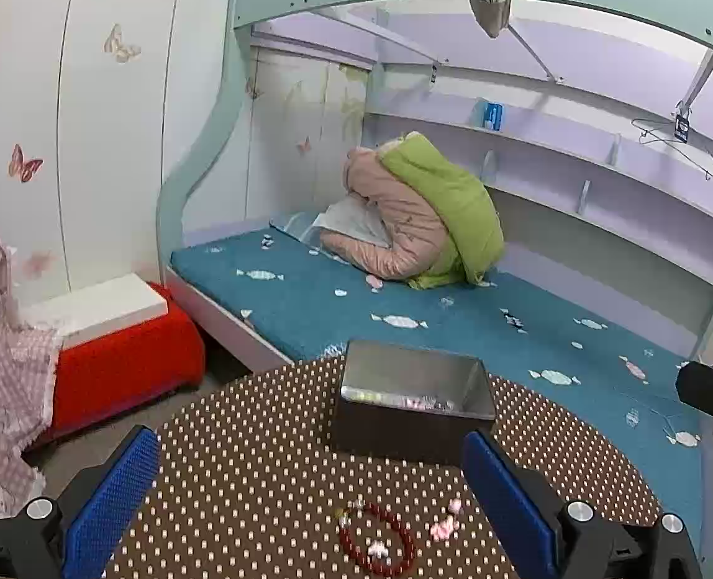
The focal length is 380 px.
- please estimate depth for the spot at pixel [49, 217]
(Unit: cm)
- 96.0 cm
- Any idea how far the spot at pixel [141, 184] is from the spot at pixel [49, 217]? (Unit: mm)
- 368 mm
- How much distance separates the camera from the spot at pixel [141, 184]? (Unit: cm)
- 120.5 cm
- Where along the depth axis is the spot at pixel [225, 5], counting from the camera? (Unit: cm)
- 113.1 cm
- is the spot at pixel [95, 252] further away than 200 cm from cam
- no
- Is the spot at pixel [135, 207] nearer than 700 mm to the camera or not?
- no
